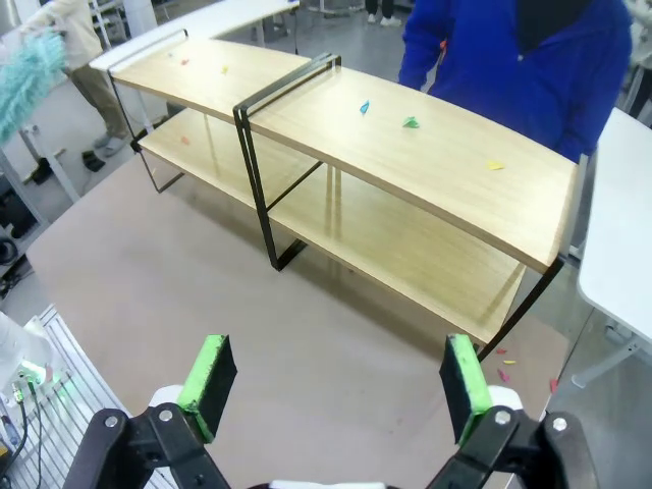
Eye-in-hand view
Q: Not the pixel distance, the real one: how far is pixel (371,352) from pixel (566,95)?
A: ~0.609 m
Q: Now find how far pixel (61,137) is from pixel (70,169).
A: ~0.590 m
Q: If I'm looking through this camera, how far away is pixel (592,404)?
A: ~1.117 m
